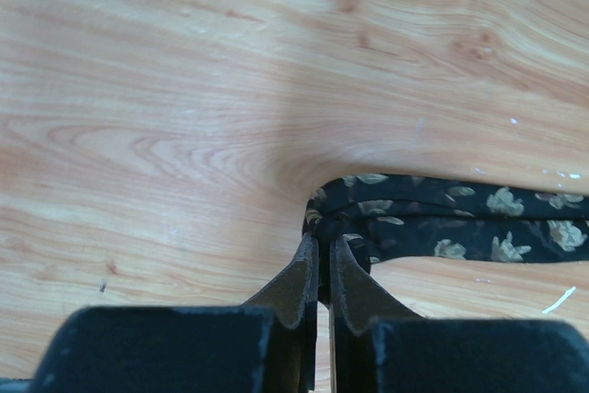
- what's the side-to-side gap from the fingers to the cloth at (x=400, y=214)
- Right: 1.9 inches
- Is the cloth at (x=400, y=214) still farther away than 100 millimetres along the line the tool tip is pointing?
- No
